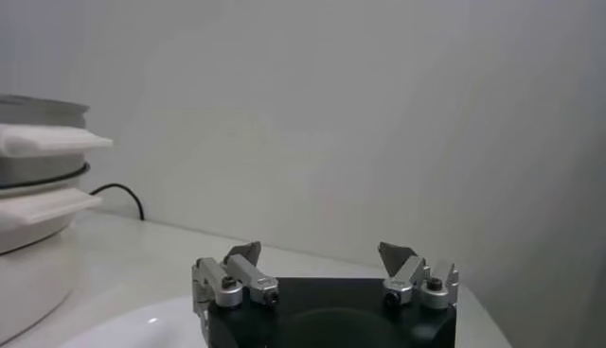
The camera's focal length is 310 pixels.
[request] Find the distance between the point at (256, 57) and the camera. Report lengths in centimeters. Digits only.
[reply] 55.6
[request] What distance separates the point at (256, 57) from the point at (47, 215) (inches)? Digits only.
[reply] 16.1
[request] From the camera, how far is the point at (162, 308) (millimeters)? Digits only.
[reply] 315
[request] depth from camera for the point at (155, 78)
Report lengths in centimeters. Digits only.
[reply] 59.8
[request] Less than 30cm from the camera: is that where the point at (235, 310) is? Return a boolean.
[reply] true
